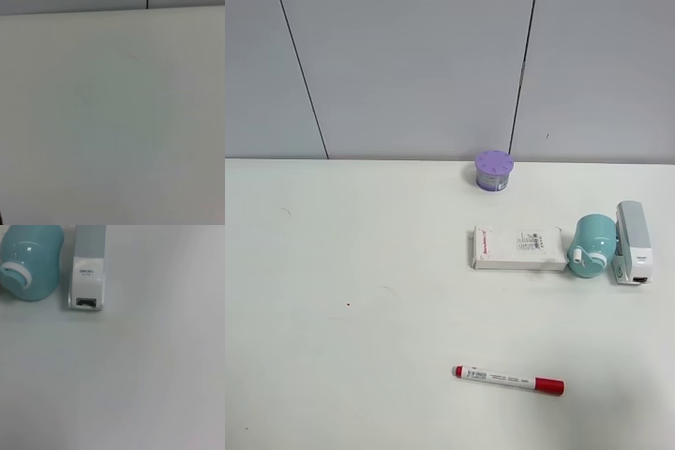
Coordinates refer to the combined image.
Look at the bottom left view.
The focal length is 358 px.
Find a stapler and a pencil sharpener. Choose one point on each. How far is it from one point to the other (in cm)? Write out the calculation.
Stapler: pixel (89, 251), depth ≈ 40.8 cm
Pencil sharpener: pixel (32, 254), depth ≈ 38.7 cm
Gap in the image plane ≈ 6.2 cm
Depth gap = 40.8 - 38.7 = 2.1 cm
Distance = √(gap in the image plane² + depth gap²) = √(6.2² + 2.1²) = 6.5 cm
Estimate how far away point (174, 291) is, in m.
0.463
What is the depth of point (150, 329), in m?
0.428
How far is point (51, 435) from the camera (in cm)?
35.3
